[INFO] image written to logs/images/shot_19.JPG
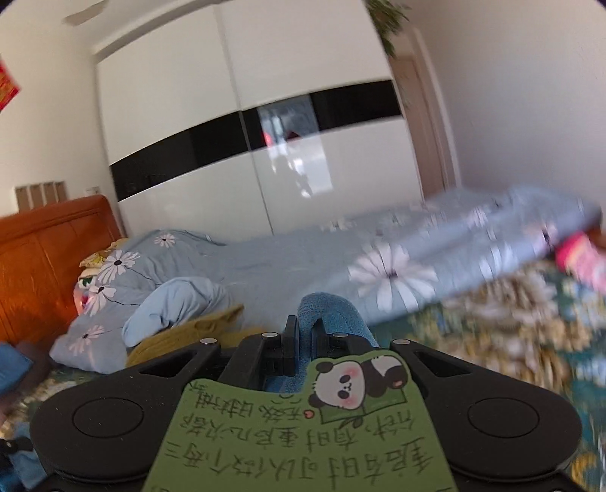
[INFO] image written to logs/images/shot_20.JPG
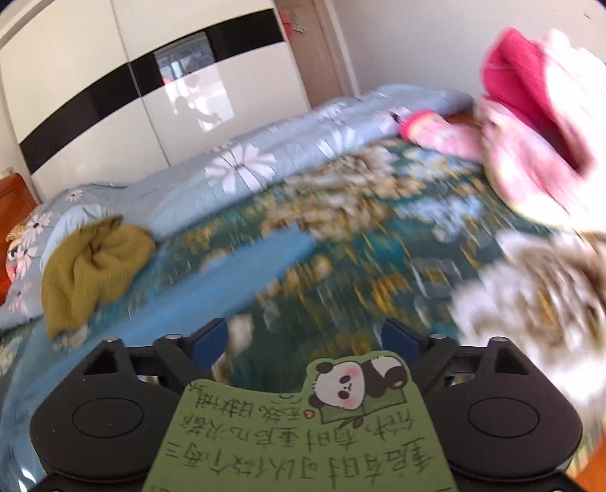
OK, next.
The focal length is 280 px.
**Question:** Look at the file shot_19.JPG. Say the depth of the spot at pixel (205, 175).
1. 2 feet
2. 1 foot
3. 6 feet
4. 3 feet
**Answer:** 3

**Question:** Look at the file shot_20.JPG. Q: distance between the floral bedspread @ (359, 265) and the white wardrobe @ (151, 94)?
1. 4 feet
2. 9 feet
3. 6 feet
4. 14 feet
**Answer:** 3

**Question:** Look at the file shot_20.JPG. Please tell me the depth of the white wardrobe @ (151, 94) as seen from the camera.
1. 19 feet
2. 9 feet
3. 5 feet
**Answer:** 3

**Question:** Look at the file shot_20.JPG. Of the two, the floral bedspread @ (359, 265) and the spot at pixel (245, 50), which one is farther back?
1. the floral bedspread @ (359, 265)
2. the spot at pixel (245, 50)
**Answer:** 2

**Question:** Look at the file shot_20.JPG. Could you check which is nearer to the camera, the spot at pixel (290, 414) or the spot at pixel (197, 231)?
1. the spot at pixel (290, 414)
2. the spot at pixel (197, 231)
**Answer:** 1

